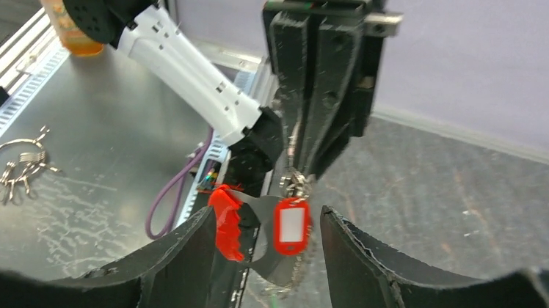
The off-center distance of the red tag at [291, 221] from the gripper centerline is 1.4 cm to the right.
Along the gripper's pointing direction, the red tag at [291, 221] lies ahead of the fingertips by 2.4 cm.
